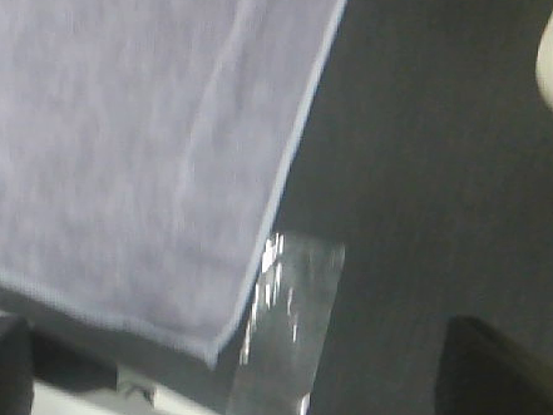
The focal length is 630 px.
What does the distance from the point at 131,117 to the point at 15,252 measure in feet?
0.35

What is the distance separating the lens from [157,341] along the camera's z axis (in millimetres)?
361

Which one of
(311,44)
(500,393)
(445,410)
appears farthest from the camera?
(311,44)

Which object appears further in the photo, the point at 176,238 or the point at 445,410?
the point at 176,238

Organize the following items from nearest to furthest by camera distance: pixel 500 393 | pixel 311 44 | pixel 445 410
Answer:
1. pixel 500 393
2. pixel 445 410
3. pixel 311 44

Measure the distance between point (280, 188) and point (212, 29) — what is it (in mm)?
96

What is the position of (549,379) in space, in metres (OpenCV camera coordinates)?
(0.040, 0.025, 0.097)

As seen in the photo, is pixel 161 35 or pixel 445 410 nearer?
pixel 445 410

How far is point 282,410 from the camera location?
0.36 meters

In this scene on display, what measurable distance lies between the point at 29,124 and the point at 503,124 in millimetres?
262

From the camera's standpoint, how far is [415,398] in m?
0.35

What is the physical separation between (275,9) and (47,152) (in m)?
0.15

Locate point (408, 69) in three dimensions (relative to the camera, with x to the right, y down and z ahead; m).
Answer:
(0.070, -0.074, 0.341)

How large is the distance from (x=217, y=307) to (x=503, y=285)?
0.16 m

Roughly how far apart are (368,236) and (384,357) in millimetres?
68

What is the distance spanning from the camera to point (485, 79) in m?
0.34

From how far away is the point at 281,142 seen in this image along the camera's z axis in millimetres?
349

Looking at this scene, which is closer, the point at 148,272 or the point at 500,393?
the point at 500,393

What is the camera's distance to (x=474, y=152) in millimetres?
342

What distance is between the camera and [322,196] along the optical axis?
0.35m

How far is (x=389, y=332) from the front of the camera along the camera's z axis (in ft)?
1.16

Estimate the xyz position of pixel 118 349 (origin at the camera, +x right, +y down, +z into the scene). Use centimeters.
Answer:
(-9.3, 8.3, 36.4)

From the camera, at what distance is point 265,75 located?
34.6 cm
